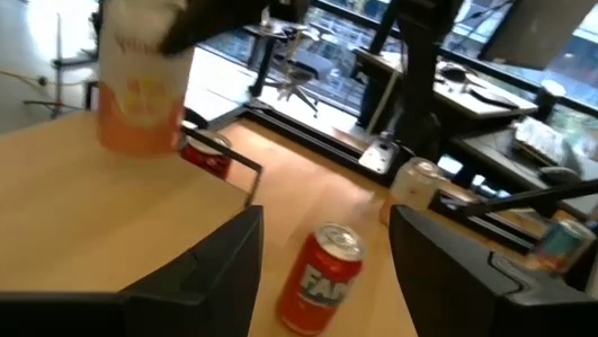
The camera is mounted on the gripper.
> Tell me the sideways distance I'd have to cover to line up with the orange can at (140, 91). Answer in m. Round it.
Left: 0.11 m.
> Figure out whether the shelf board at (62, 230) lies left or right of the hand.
Left.
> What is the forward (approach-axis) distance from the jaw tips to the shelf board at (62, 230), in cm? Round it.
About 11 cm.
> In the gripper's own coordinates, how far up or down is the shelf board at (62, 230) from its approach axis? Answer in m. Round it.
Down: 0.07 m.
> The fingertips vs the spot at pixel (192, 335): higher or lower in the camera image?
Higher.
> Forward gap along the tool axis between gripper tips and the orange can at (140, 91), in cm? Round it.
About 15 cm.
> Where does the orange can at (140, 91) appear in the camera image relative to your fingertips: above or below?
Above.
